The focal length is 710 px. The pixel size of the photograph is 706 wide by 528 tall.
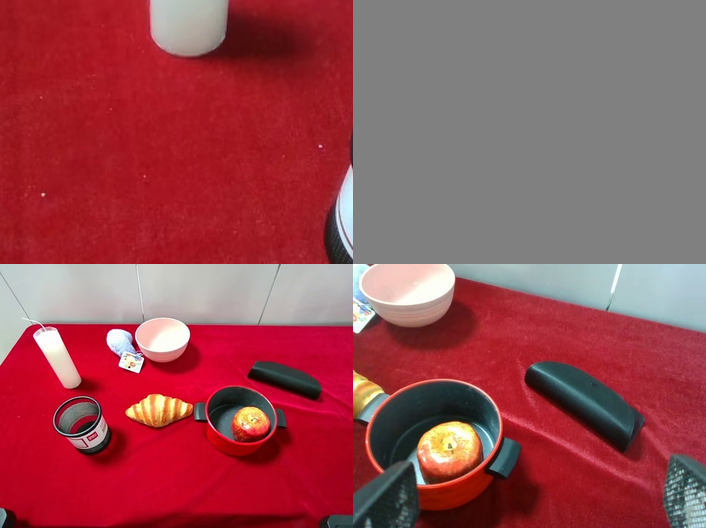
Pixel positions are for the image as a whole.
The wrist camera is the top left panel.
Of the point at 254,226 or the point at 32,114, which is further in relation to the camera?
the point at 32,114

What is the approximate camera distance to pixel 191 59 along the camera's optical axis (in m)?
0.453

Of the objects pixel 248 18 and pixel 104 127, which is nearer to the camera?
pixel 104 127

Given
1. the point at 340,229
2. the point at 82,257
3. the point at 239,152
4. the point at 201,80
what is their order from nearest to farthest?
the point at 340,229
the point at 82,257
the point at 239,152
the point at 201,80

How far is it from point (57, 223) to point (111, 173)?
0.136 ft

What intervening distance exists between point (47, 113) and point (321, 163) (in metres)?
0.165

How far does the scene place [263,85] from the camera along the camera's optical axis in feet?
1.453

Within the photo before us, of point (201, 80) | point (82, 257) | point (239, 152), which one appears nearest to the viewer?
point (82, 257)

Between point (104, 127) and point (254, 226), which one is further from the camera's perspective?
point (104, 127)

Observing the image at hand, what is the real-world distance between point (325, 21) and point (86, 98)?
0.165 meters

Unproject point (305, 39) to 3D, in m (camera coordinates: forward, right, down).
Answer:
(0.462, 0.083, -0.060)

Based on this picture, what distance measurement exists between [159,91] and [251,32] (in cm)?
7.6

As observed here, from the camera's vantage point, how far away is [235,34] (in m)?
0.464

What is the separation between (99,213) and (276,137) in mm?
113

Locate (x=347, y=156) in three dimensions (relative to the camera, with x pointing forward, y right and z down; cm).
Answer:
(41.7, 9.9, 1.4)

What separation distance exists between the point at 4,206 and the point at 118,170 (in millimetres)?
66

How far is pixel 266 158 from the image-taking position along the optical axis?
416 mm

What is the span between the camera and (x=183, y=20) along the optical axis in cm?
42.5

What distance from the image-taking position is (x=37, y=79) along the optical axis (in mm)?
445

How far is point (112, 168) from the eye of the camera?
413mm

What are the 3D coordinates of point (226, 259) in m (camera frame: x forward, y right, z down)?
(0.384, 0.026, 0.068)

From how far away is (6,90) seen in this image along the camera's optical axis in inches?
17.36

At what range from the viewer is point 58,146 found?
1.377ft
